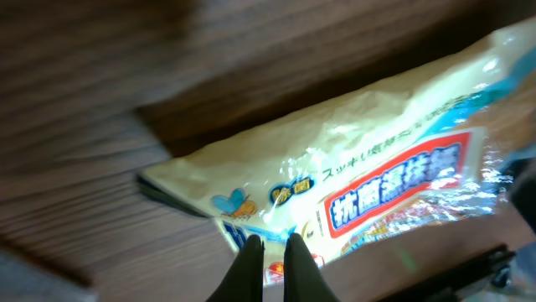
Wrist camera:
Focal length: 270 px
<question>From where the fingers are now, what move reaches the snack bag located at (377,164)? Give all three directions.</question>
<answer>Right 2.2 inches, then up 0.3 inches, then forward 1.9 inches.</answer>
